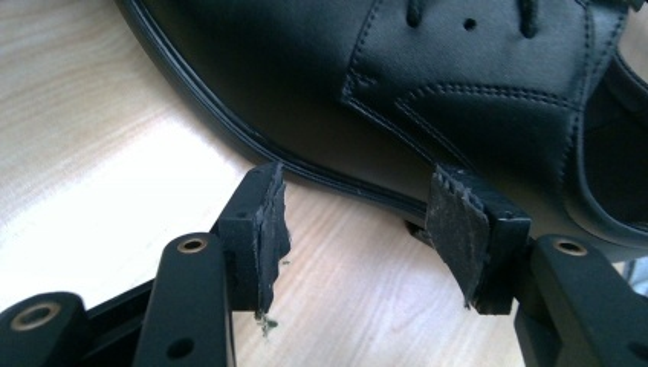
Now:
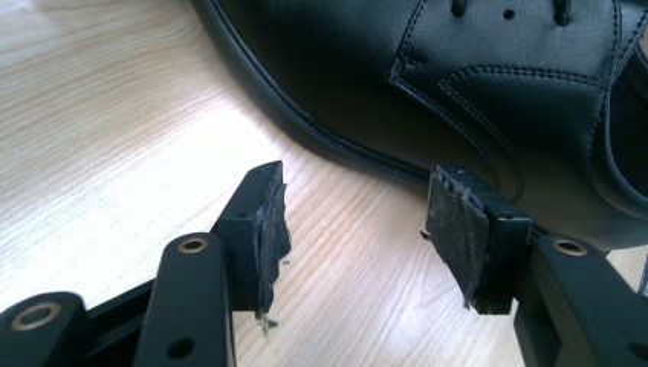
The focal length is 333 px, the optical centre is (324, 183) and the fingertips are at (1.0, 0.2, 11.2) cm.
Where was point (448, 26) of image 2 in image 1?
[403, 38]
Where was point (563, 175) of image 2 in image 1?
[534, 200]
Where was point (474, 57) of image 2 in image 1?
[433, 73]
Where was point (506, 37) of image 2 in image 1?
[468, 51]
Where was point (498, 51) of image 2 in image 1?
[459, 66]
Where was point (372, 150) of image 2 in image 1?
[332, 171]
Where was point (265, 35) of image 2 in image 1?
[203, 50]
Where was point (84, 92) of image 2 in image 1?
[0, 121]
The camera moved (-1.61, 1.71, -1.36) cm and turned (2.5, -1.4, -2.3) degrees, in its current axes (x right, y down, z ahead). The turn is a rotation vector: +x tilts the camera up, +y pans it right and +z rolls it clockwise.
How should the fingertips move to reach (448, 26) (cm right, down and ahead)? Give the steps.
Match in image 1: (403, 38)
Lens distortion: small
Without the rotation = (403, 38) rotated by (-2.5, 1.4, 2.3) degrees = (416, 58)
Shift in x = 416 − 448 = -32 px
Pixels from centre = 416 − 324 = 92 px
Depth = (focal length × move right − pixels from centre × move ahead) ÷ shift = (333 × (-1.61) − 92 × (-1.36)) ÷ (-32) = (-536.13 − (-125.12)) ÷ (-32) = -411.01 ÷ (-32) = 12.8 cm
Right of the camera = (x − centre x) × depth ÷ focal length = (448 − 324) × 12.8 ÷ 333 = 4.8 cm
Down from the camera = (y − centre y) × depth ÷ focal length = (26 − 183) × 12.8 ÷ 333 = -6.0 cm
Offset = (right, down, depth) − fingertips = (4.8, -6.0, 12.8) − (1.0, 0.2, 11.2) = (3.8, -6.2, 1.6) cm
Between the fingers? no
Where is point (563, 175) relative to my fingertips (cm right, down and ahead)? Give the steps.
Match in image 1: (534, 200)
Lens distortion: small
Without the rotation = (534, 200) rotated by (-2.5, 1.4, 2.3) degrees = (545, 224)
Shift in y = 224 − 175 = 49 px
Pixels from centre = 224 − 183 = 41 px
Depth = (focal length × move down − pixels from centre × move ahead) ÷ shift = (333 × 1.71 − 41 × (-1.36)) ÷ 49 = (569.43 − (-55.76)) ÷ 49 = 625.19 ÷ 49 = 12.8 cm
Right of the camera = (x − centre x) × depth ÷ focal length = (563 − 324) × 12.8 ÷ 333 = 9.2 cm
Down from the camera = (y − centre y) × depth ÷ focal length = (175 − 183) × 12.8 ÷ 333 = -0.3 cm
Offset = (right, down, depth) − fingertips = (9.2, -0.3, 12.8) − (1.0, 0.2, 11.2) = (8.2, -0.5, 1.6) cm
Between the fingers? no
